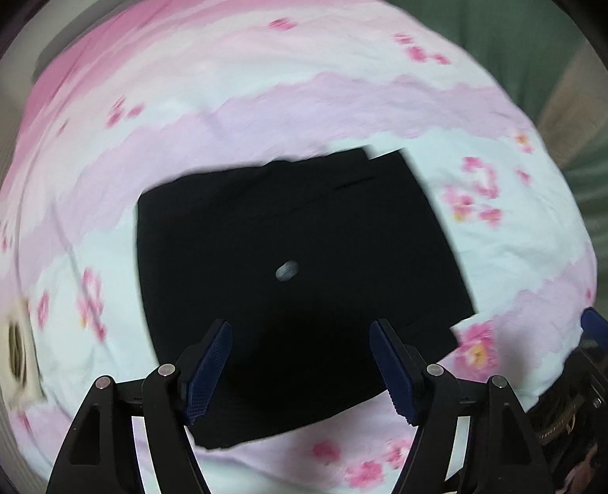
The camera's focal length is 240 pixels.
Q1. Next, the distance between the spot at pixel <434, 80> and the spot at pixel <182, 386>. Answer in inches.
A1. 20.5 inches

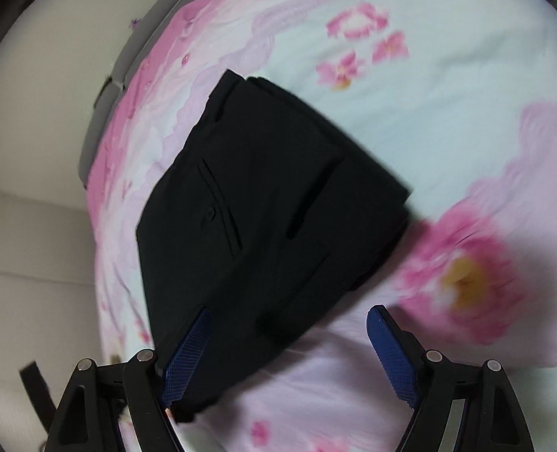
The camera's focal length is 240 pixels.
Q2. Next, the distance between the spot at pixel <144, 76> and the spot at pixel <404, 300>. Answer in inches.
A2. 54.6 inches

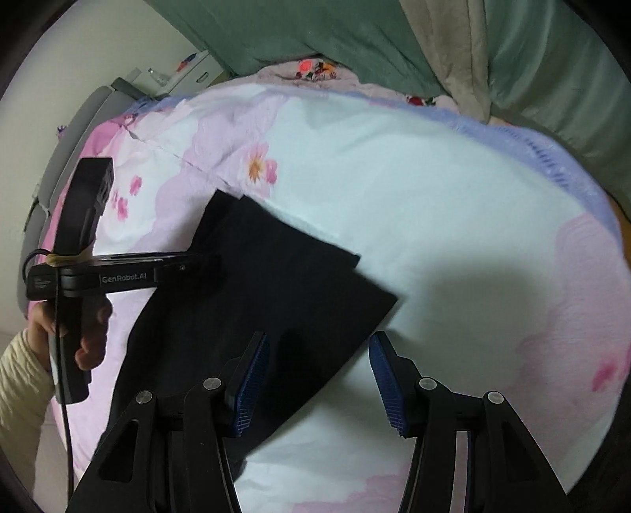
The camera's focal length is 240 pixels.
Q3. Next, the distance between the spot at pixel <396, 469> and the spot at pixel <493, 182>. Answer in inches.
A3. 7.3 inches

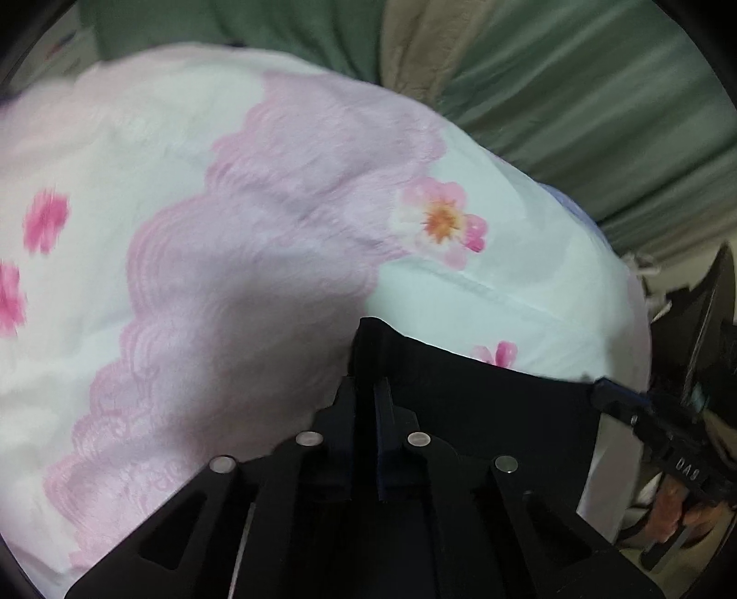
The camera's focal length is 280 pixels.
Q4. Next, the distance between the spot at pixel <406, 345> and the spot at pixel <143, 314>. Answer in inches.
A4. 5.3 inches

